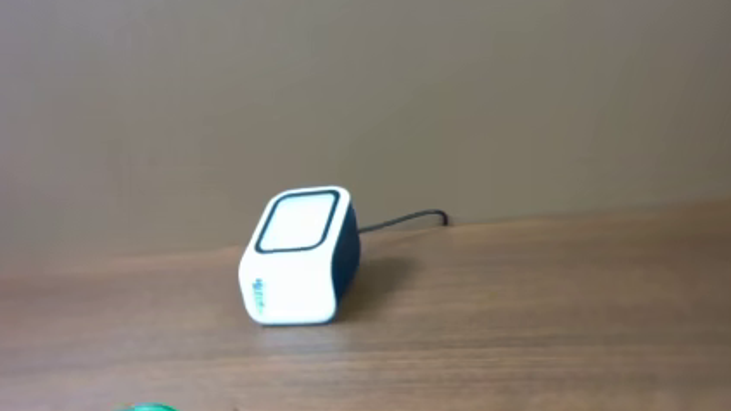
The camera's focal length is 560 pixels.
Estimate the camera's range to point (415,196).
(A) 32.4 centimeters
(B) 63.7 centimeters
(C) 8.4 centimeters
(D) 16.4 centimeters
B
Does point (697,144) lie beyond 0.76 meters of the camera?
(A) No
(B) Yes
A
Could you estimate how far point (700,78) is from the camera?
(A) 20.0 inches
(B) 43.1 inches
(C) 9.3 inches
A
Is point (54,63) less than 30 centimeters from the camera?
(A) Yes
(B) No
B
